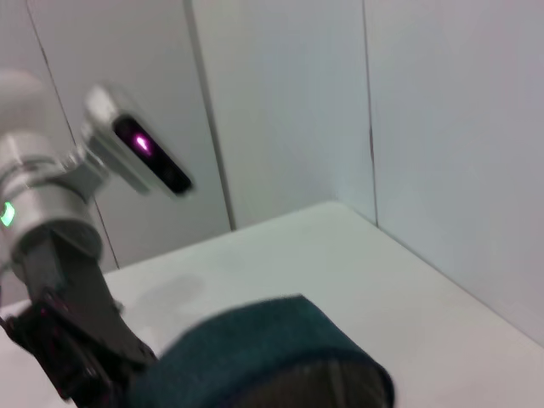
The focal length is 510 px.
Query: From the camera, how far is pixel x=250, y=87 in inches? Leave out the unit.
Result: 41.5
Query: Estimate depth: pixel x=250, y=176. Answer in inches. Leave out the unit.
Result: 49.6
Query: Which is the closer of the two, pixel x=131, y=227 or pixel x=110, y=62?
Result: pixel x=110, y=62
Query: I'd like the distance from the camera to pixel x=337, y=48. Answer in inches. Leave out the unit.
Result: 27.1
